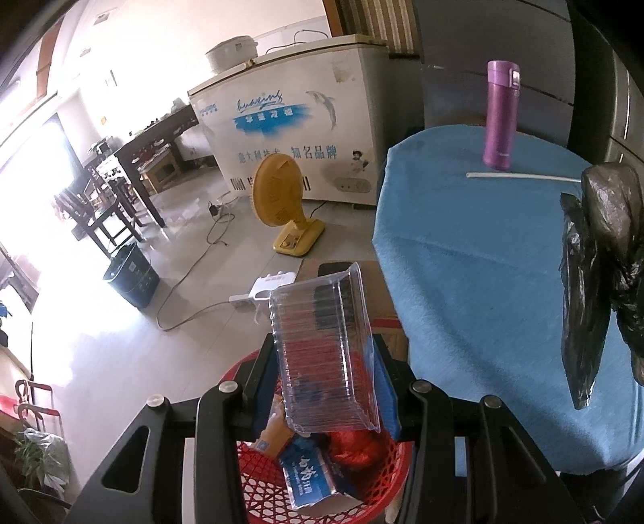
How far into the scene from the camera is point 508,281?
210mm

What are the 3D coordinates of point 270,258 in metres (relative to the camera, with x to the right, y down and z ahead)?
(-0.246, -0.086, 1.158)

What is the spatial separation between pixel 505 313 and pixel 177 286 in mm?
1409

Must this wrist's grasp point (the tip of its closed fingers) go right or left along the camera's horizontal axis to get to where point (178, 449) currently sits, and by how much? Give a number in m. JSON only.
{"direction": "left", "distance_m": 0.046}

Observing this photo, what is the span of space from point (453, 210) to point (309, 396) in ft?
0.974

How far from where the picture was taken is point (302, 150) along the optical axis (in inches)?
42.45

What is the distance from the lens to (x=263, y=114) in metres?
0.982

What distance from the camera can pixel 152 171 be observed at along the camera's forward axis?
2.181 metres

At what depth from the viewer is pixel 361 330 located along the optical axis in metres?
0.108

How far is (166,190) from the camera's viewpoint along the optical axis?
224.6 centimetres

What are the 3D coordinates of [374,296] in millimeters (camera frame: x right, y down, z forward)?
(97, 37, 443)

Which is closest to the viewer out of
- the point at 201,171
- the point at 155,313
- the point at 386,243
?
the point at 386,243

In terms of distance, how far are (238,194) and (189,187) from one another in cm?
98.2

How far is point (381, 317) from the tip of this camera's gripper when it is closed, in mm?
304

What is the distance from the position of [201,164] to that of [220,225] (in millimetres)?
1502

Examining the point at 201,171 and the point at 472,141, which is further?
the point at 201,171

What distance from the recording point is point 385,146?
1.017m

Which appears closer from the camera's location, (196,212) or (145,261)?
(145,261)

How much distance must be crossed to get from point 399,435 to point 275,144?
4.236 feet

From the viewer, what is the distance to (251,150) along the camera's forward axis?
1.190 meters

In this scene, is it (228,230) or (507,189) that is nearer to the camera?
(507,189)

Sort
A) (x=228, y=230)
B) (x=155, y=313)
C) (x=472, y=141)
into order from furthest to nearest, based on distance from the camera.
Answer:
(x=228, y=230) → (x=155, y=313) → (x=472, y=141)

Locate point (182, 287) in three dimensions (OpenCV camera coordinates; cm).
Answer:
(-75.6, 6.3, 118.2)

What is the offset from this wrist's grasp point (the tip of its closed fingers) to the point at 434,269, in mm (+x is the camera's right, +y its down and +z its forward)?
(119, -42, 111)

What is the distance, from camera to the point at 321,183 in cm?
119.4

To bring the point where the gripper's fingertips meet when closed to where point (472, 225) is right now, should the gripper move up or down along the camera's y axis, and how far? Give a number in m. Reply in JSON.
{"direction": "up", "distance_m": 0.099}

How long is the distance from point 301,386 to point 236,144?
142.5 centimetres
